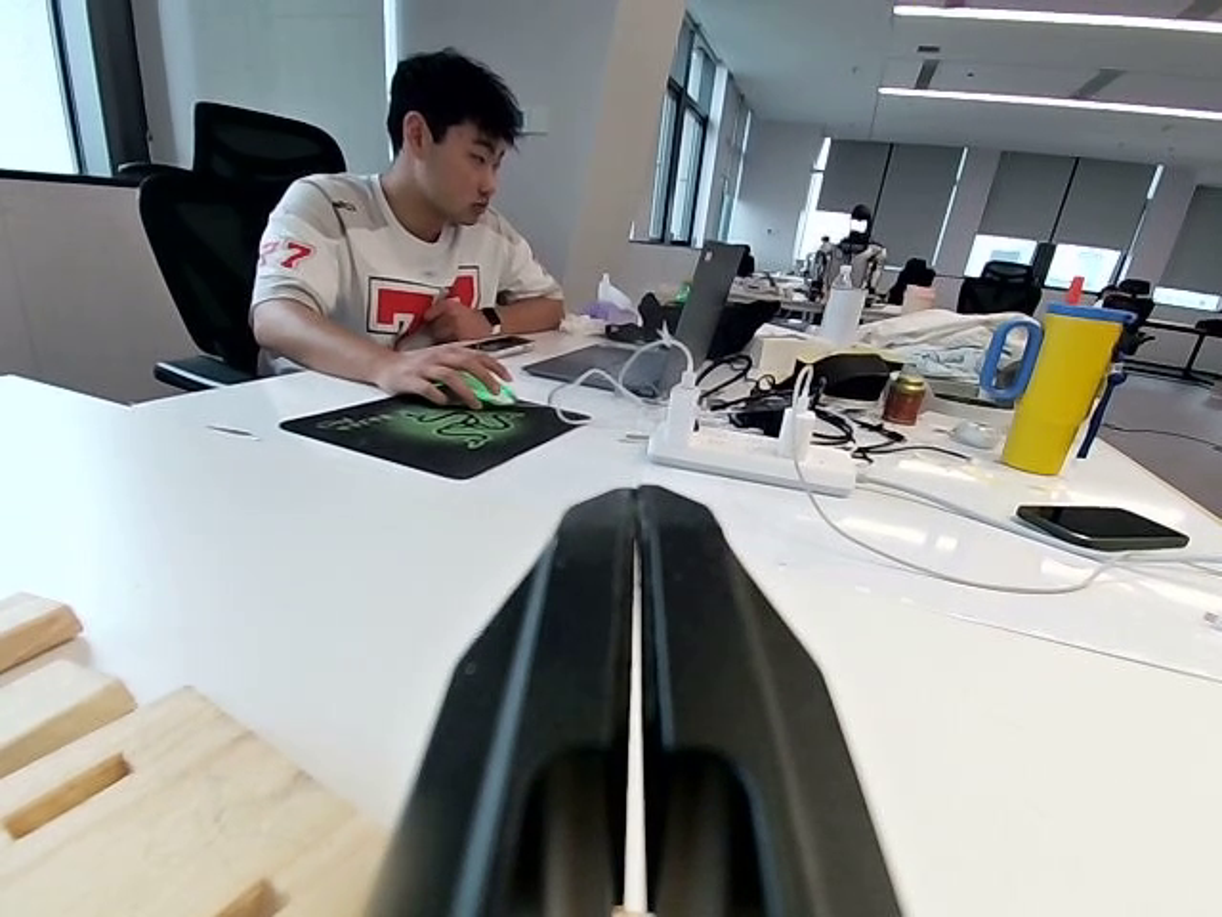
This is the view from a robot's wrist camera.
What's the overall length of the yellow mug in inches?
7.9
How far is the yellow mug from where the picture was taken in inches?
27.4
